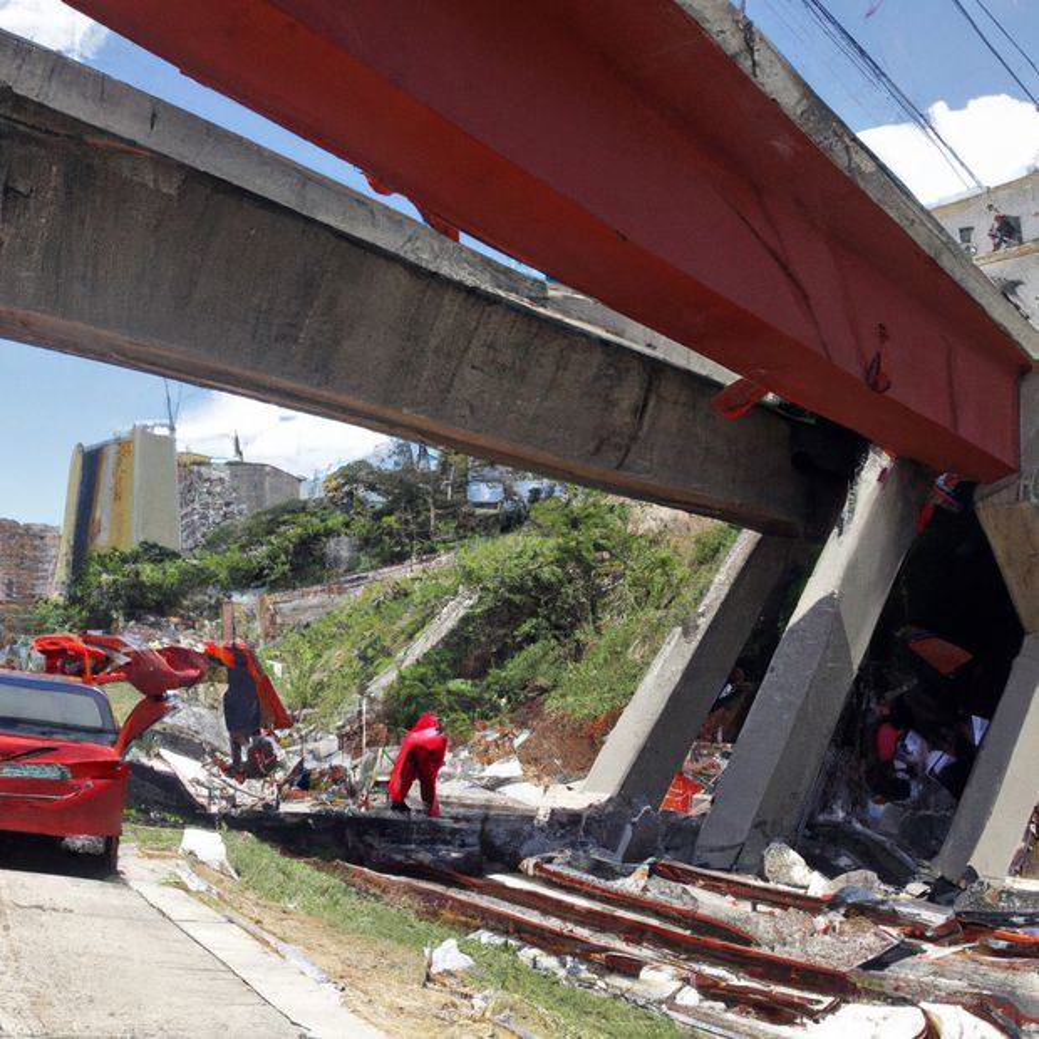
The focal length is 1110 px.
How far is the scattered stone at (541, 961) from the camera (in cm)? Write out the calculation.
Edge pixels: (517, 952), (566, 972)
True size ≈ 35.2 cm
Size in the image = sqrt((566 - 517)^2 + (972 - 952)^2) = 53 px
Distance = focal length * true size / size in the image = 1110 * 35.2 / 53 = 737.2 cm
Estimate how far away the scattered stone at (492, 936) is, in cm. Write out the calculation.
Edge pixels: (468, 933), (517, 944)
True size ≈ 35.1 cm
Size in the image = sqrt((517 - 468)^2 + (944 - 933)^2) = 50 px
Distance = focal length * true size / size in the image = 1110 * 35.1 / 50 = 779.2 cm
